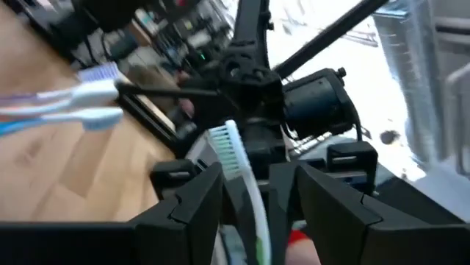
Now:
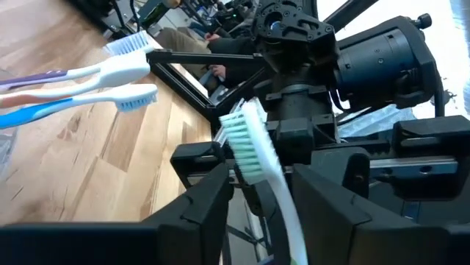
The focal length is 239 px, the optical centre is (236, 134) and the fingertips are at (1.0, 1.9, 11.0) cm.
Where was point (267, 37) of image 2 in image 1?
[228, 80]
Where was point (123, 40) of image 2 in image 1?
[93, 69]
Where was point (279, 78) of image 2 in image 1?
[240, 113]
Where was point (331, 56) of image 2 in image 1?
[279, 96]
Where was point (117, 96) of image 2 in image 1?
[85, 117]
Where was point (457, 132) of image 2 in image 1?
[363, 151]
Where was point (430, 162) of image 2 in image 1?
[351, 174]
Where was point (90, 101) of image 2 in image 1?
[58, 120]
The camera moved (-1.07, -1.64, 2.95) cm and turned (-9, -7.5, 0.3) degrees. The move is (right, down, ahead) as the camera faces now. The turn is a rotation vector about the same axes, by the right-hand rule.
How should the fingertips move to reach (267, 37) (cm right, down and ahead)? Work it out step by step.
In image 1: (228, 80)
Lens distortion: small
Corrected for the turn = (228, 80) rotated by (9, 7.5, -0.3) degrees = (259, 38)
Shift in x = 259 - 267 = -8 px, too small to triangulate
Estimated depth ~ 21.4 cm
Right of the camera = (x - centre x) * depth / focal length = (267 - 236) * 21.4 / 239 = 2.8 cm
Down from the camera = (y - centre y) * depth / focal length = (37 - 134) * 21.4 / 239 = -8.7 cm
Offset = (right, down, depth) - fingertips = (2.8, -8.7, 21.4) - (1.0, 1.9, 11.0) = (1.8, -10.6, 10.4) cm
Would closing now pinch that exact spot? no
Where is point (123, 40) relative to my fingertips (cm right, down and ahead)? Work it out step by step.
In image 1: (93, 69)
Lens distortion: small
Corrected for the turn = (93, 69) rotated by (9, 7.5, -0.3) degrees = (126, 33)
Shift in y = 33 - 40 = -7 px, too small to triangulate
Estimated depth ~ 17.8 cm
Right of the camera = (x - centre x) * depth / focal length = (123 - 236) * 17.8 / 239 = -8.4 cm
Down from the camera = (y - centre y) * depth / focal length = (40 - 134) * 17.8 / 239 = -7.0 cm
Offset = (right, down, depth) - fingertips = (-8.4, -7.0, 17.8) - (1.0, 1.9, 11.0) = (-9.4, -8.9, 6.8) cm
Would closing now pinch that exact spot? no
